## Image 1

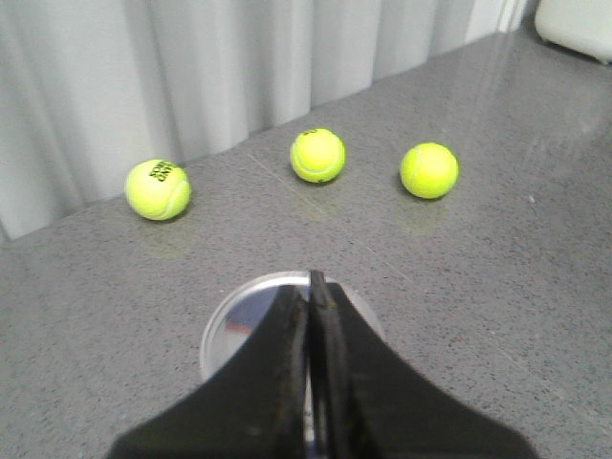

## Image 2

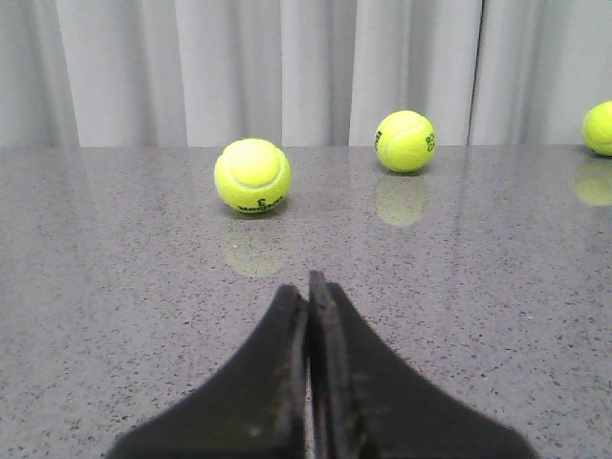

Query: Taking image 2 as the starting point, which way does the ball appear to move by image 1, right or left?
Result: left
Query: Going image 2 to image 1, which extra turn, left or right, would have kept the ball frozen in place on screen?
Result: left
